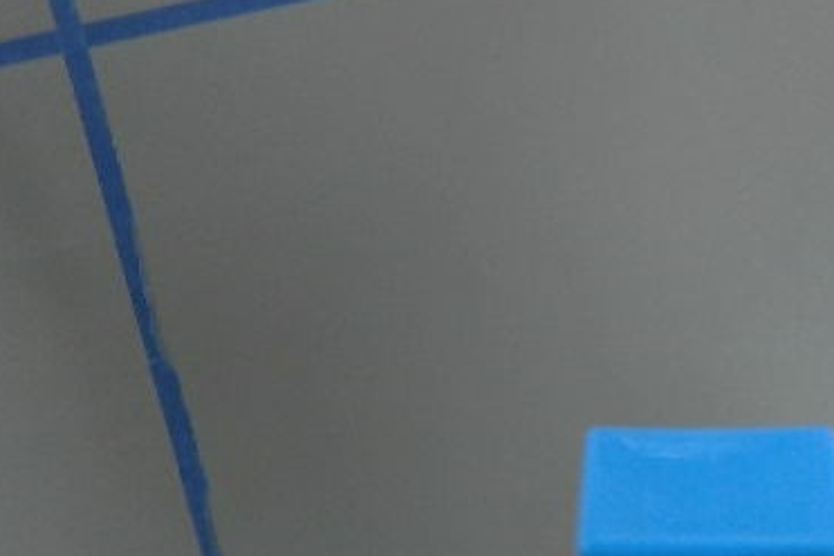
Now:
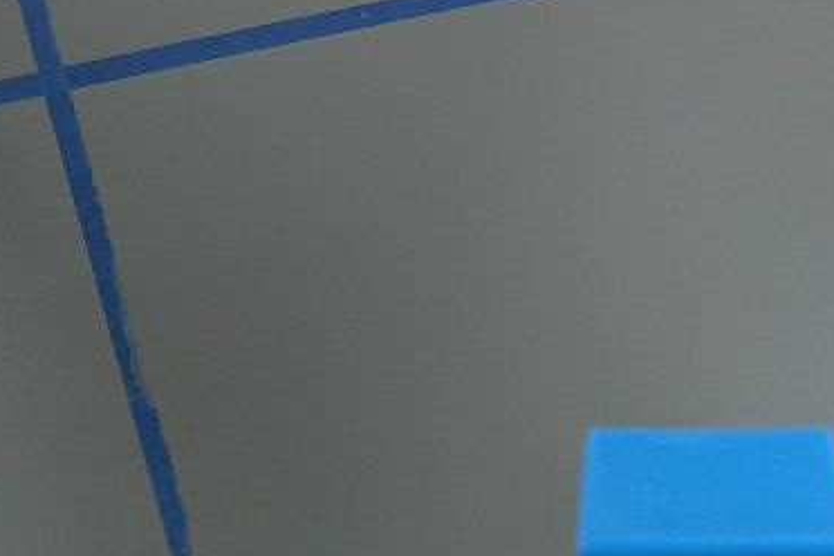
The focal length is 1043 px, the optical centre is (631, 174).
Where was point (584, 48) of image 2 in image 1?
[605, 5]
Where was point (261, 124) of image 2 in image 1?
[279, 83]
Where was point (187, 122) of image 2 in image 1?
[204, 81]
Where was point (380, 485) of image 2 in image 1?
[401, 448]
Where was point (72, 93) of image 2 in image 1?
[91, 51]
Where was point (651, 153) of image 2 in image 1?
[674, 113]
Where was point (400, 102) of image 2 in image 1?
[419, 60]
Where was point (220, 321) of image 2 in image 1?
[240, 282]
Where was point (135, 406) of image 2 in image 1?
[156, 368]
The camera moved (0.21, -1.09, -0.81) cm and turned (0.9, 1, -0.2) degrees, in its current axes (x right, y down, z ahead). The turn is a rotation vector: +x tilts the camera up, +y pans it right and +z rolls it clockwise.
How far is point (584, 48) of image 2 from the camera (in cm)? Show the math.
In image 1: (605, 5)
Lens distortion: small
With the camera's turn undone = (605, 5) rotated by (-0.9, -1, 0.2) degrees = (587, 22)
Shift in y = 22 - 48 = -26 px
Pixels from centre = 22 - 174 = -152 px
Depth = (focal length × move down - pixels from centre × move ahead) / shift = (1043 × (-1.09) - (-152) × (-0.81)) / (-26) = (-1136.87 - 123.12) / (-26) = -1259.99 / (-26) = 48.5 cm
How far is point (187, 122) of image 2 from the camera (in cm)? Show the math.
In image 1: (204, 81)
Lens distortion: small
With the camera's turn undone = (204, 81) rotated by (-0.9, -1, 0.2) degrees = (183, 95)
Shift in y = 95 - 122 = -27 px
Pixels from centre = 95 - 174 = -79 px
Depth = (focal length × move down - pixels from centre × move ahead) / shift = (1043 × (-1.09) - (-79) × (-0.81)) / (-27) = (-1136.87 - 63.99) / (-27) = -1200.86 / (-27) = 44.5 cm
